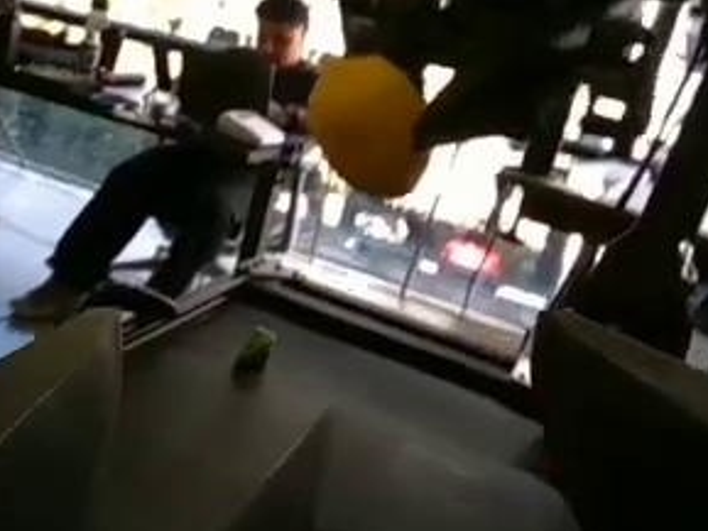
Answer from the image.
- Find the real distance, not the image one, between pixel column 500, row 502 and pixel column 236, row 204. (in meters)
- 2.09 m
- Find the real distance, not the image one, between pixel column 236, row 74 and pixel column 378, row 321. (in meters)
- 1.75 m
- Find the real distance, not the image one, between pixel column 704, row 258 and pixel column 290, row 128. (in meters)
- 1.61 m
